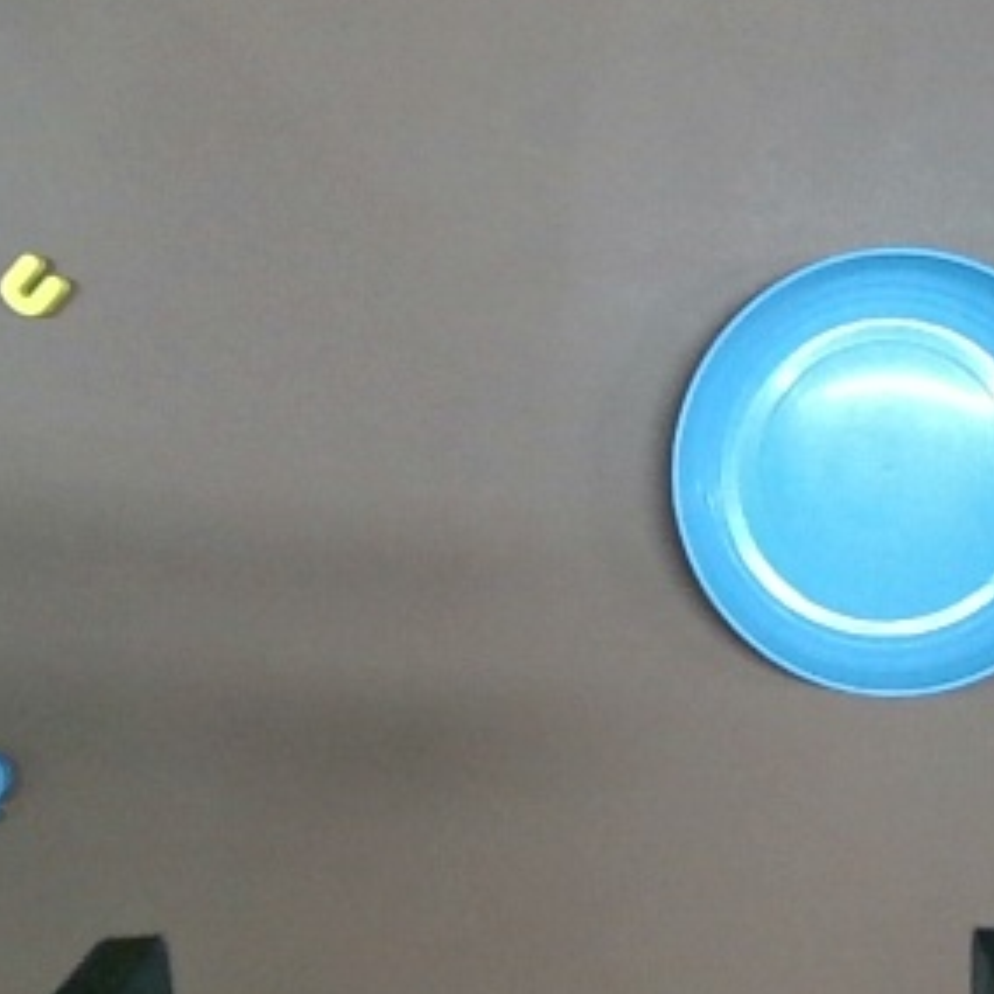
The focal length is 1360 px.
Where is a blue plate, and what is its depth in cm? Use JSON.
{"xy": [894, 442], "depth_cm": 61.2}
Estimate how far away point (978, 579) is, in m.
0.614
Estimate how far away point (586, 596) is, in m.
0.620
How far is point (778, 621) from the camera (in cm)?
60.7
